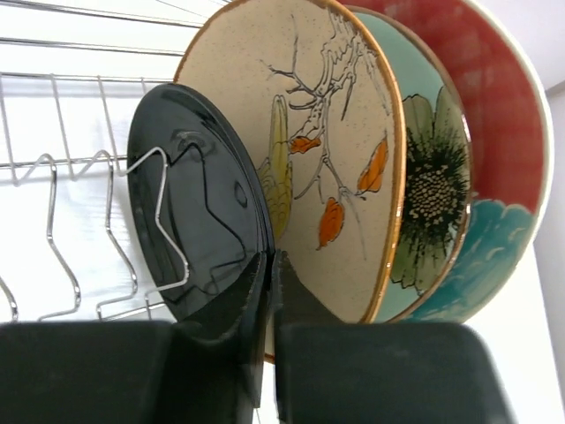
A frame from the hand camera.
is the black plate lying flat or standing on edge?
It's standing on edge, leaning in the rack.

I need the approach-axis distance from the fingertips to the black plate located at (194, 202). Give it in inches.
1.8 in

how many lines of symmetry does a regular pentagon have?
A regular pentagon has five lines of symmetry.

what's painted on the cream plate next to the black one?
branches with orange leaves

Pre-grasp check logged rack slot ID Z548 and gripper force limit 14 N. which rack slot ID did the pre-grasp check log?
Z548

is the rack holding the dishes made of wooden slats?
No, the rack is made of shiny metal wire.

